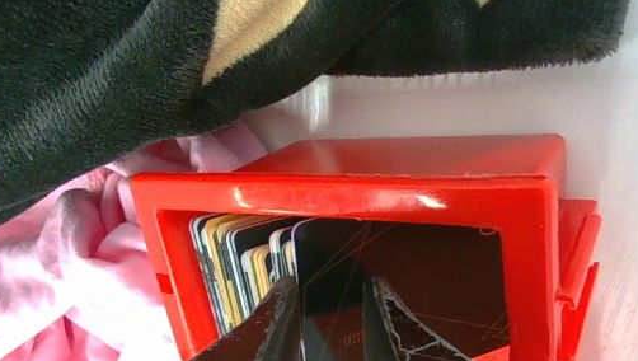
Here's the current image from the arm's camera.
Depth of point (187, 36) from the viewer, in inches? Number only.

6.4

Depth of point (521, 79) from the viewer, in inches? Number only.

6.8

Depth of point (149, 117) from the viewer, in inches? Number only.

7.0

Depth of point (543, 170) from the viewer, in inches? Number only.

5.1

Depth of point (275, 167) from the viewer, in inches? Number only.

6.8

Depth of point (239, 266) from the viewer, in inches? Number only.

6.5

